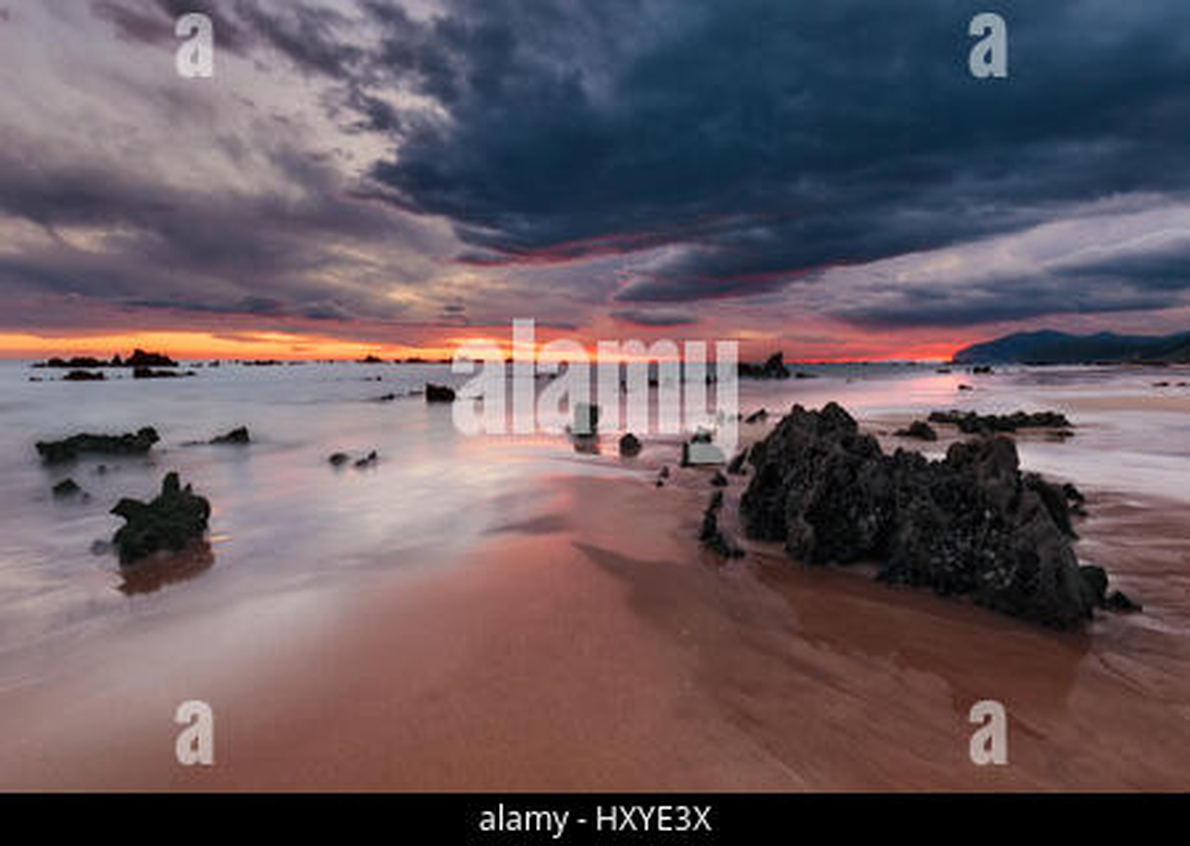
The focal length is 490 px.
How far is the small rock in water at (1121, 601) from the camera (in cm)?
399.8
